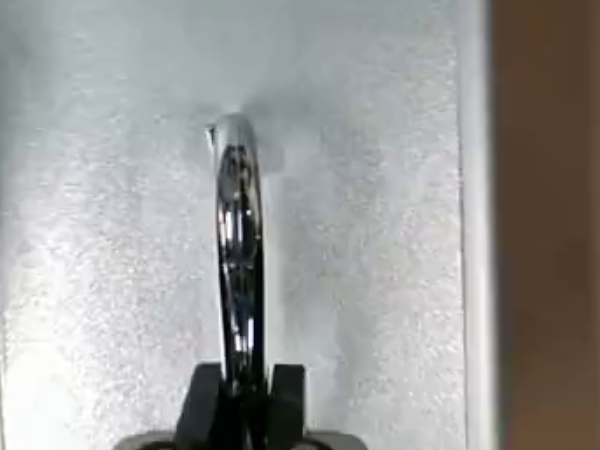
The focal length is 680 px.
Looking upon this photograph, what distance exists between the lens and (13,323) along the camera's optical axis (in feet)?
0.64

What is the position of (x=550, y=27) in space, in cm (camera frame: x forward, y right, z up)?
(33.4, 12.6, 10.0)

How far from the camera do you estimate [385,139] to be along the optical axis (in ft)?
0.63

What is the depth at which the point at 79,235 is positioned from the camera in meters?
0.19

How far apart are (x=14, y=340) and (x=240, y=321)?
8.4 centimetres

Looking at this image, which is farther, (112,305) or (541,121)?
(541,121)

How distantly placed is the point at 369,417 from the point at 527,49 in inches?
8.53

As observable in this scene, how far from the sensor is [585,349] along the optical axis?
356 millimetres

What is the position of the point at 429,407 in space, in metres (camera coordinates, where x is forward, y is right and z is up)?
(0.203, 0.038, -0.052)

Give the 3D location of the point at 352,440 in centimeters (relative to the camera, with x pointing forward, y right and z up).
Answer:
(14.2, 1.1, -4.3)

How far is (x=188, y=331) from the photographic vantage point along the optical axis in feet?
0.65

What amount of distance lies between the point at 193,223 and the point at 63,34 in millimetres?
65

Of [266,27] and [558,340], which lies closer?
[266,27]

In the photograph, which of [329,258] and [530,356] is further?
[530,356]

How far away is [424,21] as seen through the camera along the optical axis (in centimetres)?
18.6

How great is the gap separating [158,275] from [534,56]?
0.768ft

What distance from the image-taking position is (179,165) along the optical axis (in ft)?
0.63

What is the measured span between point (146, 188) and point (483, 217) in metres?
0.10

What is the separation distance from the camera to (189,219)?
7.58 inches

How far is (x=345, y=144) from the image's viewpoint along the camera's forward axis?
0.19 metres

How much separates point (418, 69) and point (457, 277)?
61 mm
